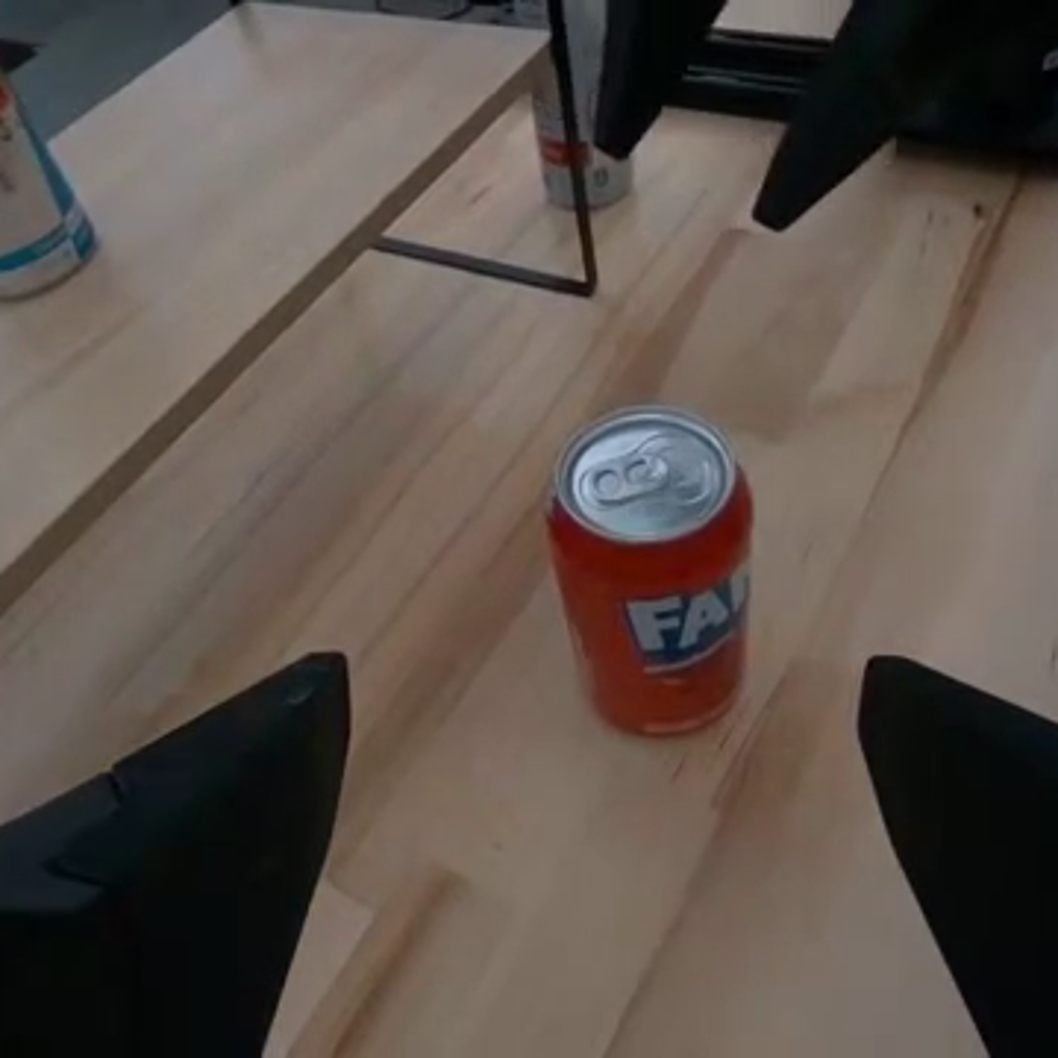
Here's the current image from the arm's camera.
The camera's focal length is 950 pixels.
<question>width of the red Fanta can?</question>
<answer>approx. 2.3 in</answer>
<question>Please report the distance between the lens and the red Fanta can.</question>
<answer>approx. 11.0 in</answer>
